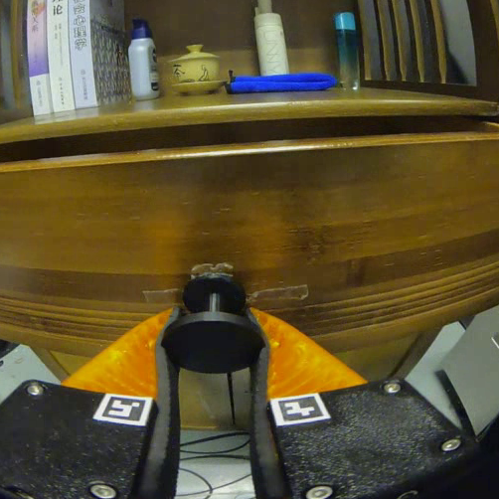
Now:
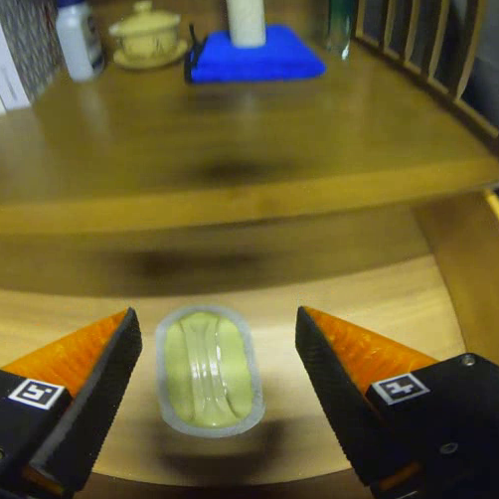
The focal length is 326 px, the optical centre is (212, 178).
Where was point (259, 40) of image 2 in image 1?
[284, 72]
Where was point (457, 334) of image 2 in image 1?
hidden
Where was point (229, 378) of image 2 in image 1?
hidden
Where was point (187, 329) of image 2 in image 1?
hidden
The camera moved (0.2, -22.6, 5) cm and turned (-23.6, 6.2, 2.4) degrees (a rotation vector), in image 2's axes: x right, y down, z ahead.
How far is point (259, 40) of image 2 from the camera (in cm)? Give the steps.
In image 1: (284, 72)
Lens distortion: too large to triangulate
Depth ≈ 35.5 cm
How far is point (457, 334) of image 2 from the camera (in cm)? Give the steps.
In image 1: hidden, so can't triangulate
Depth ≈ 18.6 cm
